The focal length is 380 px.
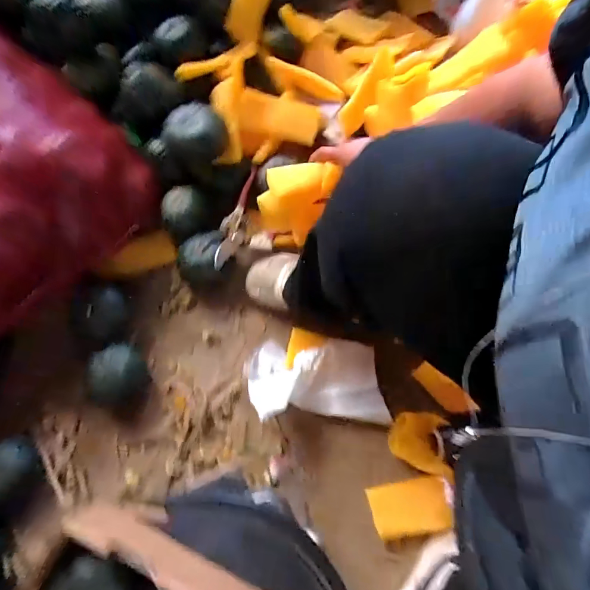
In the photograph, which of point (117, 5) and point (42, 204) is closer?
point (42, 204)

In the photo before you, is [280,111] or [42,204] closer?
[42,204]

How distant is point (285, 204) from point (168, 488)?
18.34 inches

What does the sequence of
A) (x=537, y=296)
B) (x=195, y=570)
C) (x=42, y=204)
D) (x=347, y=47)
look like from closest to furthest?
(x=537, y=296) < (x=195, y=570) < (x=42, y=204) < (x=347, y=47)

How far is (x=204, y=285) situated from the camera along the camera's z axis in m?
0.658

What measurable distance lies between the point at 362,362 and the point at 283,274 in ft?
0.618

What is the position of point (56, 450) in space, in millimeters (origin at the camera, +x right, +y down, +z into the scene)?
(-366, 238, 577)

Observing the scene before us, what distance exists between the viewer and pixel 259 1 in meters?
0.806

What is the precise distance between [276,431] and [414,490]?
0.736 feet

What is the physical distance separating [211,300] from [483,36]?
601 millimetres

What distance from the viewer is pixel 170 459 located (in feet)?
1.936

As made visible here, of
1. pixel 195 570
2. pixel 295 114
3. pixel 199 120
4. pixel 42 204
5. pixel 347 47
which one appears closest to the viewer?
pixel 195 570

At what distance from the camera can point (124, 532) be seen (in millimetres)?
409

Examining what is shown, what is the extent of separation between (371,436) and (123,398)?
40.1 cm

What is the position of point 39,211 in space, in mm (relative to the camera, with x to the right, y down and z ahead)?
(-386, -126, 567)

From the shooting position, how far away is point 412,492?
564 mm

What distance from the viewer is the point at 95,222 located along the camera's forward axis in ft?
2.015

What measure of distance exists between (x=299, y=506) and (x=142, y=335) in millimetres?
367

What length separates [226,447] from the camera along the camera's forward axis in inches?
23.16

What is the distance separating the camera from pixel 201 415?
1.986ft

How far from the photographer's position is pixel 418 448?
0.577 m

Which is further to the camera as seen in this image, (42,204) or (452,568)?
(42,204)

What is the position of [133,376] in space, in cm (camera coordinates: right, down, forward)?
(-26.1, 13.2, 61.0)
